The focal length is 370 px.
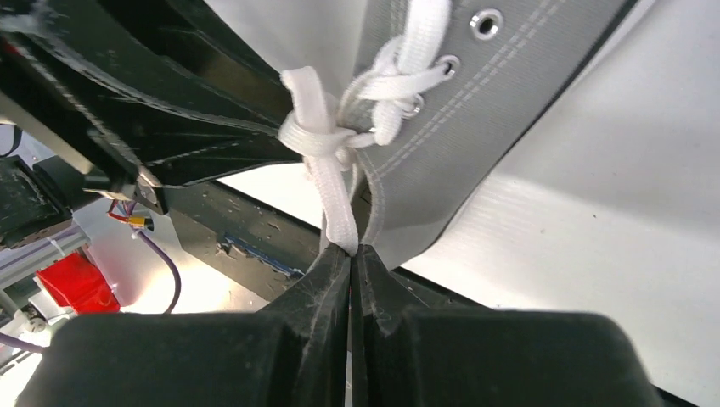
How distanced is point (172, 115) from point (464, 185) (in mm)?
123

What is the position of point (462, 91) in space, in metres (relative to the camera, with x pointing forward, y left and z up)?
(0.119, -0.034, 0.036)

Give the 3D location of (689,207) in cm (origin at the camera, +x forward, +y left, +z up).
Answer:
(14.2, -13.0, -0.2)

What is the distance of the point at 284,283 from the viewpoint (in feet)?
1.154

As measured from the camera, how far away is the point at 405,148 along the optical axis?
13.3cm

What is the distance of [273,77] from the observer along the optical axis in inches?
6.31

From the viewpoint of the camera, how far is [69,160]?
0.475 ft

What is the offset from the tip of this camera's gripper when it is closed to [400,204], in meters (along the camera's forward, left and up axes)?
(0.002, -0.020, 0.017)

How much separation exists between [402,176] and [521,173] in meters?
0.068

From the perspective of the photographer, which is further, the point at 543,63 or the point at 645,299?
the point at 645,299

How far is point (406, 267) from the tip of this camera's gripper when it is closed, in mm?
111

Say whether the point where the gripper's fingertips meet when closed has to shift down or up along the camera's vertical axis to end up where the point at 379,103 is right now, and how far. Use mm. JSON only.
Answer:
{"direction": "up", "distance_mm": 50}

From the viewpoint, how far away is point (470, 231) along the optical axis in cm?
20.5

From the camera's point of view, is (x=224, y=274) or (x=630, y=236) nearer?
(x=630, y=236)

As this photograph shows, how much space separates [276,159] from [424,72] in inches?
3.58

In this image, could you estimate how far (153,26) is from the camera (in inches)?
5.52

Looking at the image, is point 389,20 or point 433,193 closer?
point 389,20

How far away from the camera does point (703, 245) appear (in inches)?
5.74

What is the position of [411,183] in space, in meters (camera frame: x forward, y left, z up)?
(0.144, -0.021, 0.007)

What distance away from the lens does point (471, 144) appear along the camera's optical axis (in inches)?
5.23

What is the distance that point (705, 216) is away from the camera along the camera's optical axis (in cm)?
14.0

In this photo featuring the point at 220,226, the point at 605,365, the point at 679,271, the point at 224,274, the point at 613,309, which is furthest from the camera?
the point at 224,274

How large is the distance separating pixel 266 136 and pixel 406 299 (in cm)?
10.8

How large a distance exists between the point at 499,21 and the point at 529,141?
0.073 metres

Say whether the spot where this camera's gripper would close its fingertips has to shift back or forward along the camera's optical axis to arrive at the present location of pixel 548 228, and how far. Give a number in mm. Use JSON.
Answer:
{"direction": "forward", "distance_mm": 29}

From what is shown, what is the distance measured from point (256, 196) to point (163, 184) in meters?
0.135

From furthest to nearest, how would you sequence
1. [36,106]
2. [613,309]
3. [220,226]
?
[220,226] → [613,309] → [36,106]
